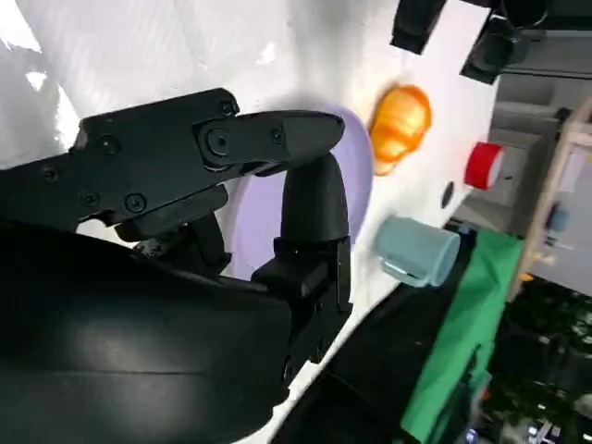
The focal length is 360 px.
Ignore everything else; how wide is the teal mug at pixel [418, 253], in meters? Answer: 0.112 meters
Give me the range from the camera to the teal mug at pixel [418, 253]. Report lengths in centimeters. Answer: 47.5 centimeters
